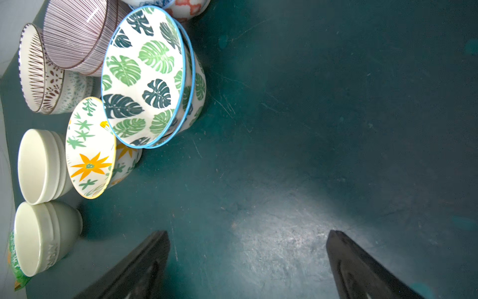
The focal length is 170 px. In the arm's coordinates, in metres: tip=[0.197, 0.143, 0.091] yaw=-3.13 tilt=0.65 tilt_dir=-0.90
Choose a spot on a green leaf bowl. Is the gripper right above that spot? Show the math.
Green leaf bowl: pixel (145, 75)
Going straight down, the gripper lands at: (276, 202)
Error right in the picture ≈ -0.157 m
Error up in the picture ≈ 0.140 m
Picture right, in the arm's axes = (cos(yaw), sin(yaw)) = (cos(-3.13), sin(-3.13)) = (-1.000, -0.012)
Picture up, in the arm's axes = (-sin(yaw), cos(yaw)) = (0.012, -1.000)
Move = error right * picture right + error up * picture up = -0.157 * (-1.000, -0.012) + 0.140 * (0.012, -1.000) = (0.159, -0.138) m
New position = tip + move = (0.197, 0.143) + (0.159, -0.138) = (0.356, 0.005) m
Distance to move = sqrt(0.159^2 + (-0.138)^2) = 0.211 m
Lined up (within 0.02 m)? 0.211 >= 0.02, so no
